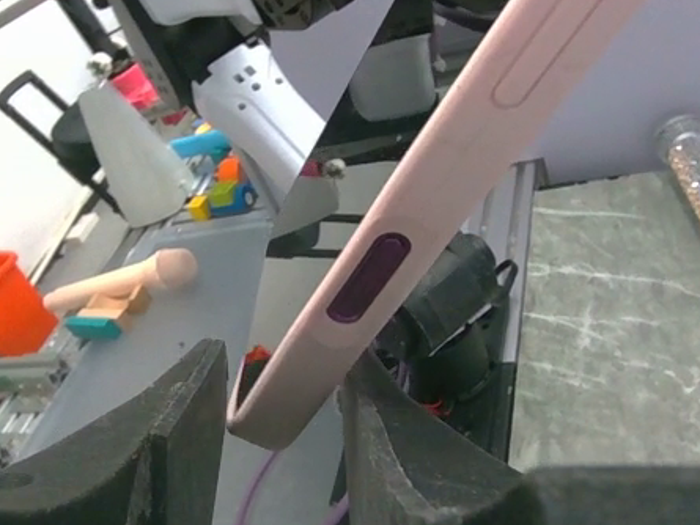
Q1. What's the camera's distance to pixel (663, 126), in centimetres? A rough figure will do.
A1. 65 cm

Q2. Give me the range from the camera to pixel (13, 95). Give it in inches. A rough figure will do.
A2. 72 in

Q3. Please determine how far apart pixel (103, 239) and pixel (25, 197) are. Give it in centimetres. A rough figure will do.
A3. 37 cm

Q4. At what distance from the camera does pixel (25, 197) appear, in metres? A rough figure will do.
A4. 2.79 m

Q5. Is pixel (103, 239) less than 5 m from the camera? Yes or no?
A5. yes

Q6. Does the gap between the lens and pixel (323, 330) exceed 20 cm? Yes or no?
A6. no

